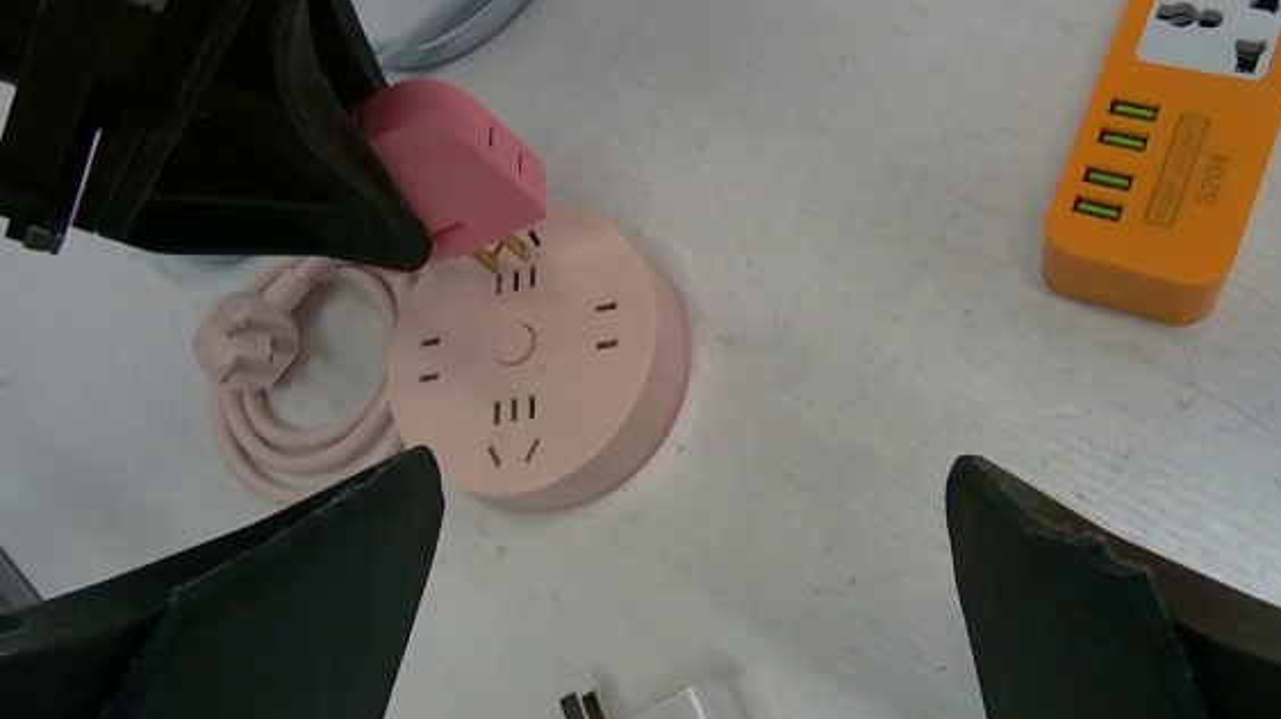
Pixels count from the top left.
Operator: If an object at the centre and the orange power strip were listed from right to left, would the orange power strip be listed before or after the centre object?
Robot: before
Operator: Which half of the picture would contain the orange power strip, right or left, after a flip that keeps the left and right edges where they are?
Robot: right
